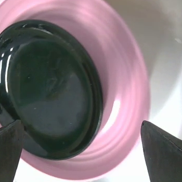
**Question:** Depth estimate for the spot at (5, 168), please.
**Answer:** 116 millimeters.

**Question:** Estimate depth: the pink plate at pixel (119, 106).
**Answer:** 210 millimeters.

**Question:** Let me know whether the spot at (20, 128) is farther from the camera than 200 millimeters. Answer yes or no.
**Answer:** No.

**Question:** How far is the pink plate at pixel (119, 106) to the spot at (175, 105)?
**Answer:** 55 millimeters.

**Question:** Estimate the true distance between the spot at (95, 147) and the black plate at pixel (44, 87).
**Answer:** 83 millimeters.

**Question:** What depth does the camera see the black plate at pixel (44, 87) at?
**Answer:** 208 millimeters.

